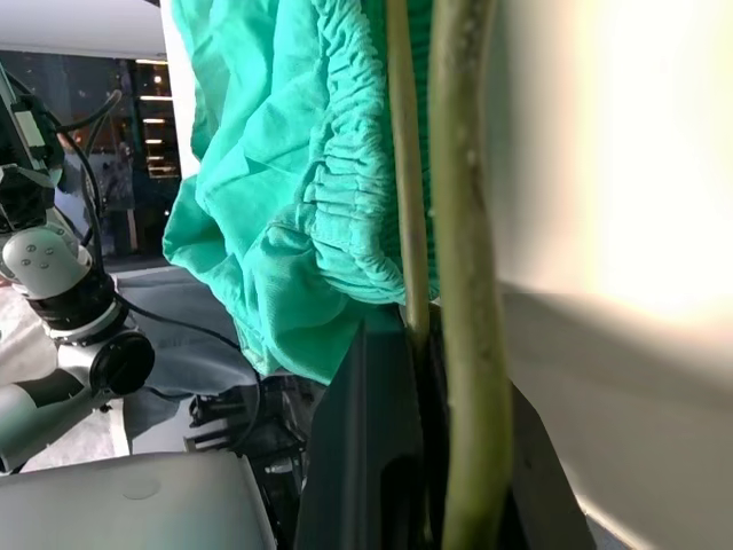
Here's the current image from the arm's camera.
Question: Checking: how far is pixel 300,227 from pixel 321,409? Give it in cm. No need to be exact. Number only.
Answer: 4

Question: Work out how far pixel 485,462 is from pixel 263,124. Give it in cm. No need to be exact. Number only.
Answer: 10

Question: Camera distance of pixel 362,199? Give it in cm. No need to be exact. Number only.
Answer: 8

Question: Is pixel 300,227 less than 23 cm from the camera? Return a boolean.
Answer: true

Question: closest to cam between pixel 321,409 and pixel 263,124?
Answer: pixel 321,409

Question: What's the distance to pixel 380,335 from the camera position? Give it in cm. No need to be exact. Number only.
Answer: 7

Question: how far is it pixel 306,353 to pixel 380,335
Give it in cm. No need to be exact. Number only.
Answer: 4

